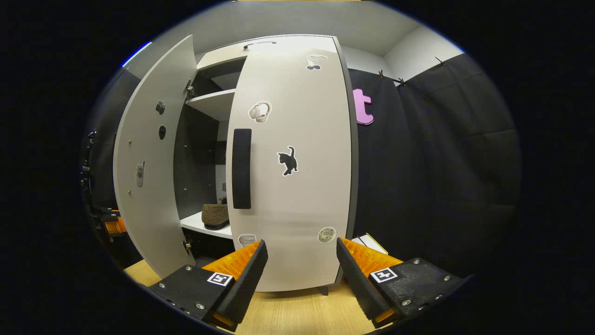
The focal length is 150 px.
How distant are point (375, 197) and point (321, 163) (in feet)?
2.290

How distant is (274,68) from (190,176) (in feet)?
1.653

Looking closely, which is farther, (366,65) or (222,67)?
(366,65)

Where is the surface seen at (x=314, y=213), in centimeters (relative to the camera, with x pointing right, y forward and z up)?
(3.4, 30.1, -10.1)

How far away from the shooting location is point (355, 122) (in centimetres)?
31.4

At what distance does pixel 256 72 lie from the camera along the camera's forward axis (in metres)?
0.295

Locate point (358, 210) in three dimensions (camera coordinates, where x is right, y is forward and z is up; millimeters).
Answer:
(368, 819, -267)

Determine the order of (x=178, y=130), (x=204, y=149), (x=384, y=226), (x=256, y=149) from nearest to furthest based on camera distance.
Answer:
1. (x=256, y=149)
2. (x=178, y=130)
3. (x=204, y=149)
4. (x=384, y=226)

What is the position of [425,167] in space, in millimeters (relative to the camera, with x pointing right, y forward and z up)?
(866, 732, 27)

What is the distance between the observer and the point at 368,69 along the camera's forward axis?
0.832 m

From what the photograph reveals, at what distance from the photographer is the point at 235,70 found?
0.416 meters

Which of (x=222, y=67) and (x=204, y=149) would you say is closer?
(x=222, y=67)

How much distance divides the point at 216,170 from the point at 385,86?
51.14 inches

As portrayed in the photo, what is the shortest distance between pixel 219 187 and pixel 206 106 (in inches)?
16.49

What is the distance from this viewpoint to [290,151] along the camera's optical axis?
0.297 metres

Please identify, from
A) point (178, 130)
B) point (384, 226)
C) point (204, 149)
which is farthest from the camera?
point (384, 226)

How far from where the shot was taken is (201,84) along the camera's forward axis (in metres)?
0.407

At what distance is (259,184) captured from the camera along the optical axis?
293 millimetres

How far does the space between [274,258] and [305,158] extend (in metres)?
0.277

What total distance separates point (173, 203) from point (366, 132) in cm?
103.5

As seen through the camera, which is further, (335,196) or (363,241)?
(363,241)

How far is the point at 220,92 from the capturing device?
369mm

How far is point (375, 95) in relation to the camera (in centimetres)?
82.3
